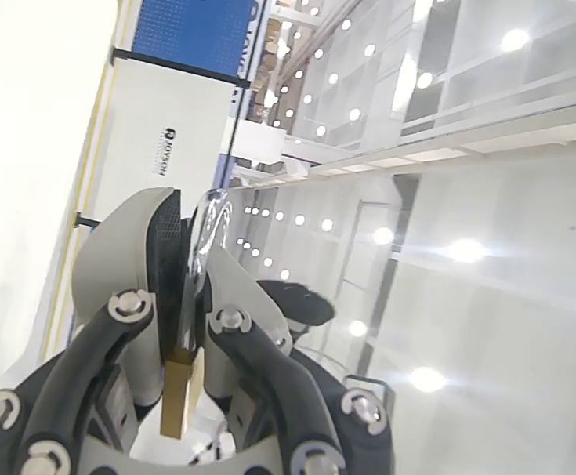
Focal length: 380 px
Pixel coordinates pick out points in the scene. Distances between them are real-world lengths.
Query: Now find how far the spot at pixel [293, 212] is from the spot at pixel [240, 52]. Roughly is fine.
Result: approximately 466 centimetres
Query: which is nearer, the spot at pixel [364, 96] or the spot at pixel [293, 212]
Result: the spot at pixel [364, 96]
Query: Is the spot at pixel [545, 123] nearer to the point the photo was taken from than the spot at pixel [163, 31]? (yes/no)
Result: no
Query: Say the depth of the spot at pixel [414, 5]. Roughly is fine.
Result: approximately 491 centimetres
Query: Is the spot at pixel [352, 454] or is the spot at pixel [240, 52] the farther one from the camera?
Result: the spot at pixel [240, 52]
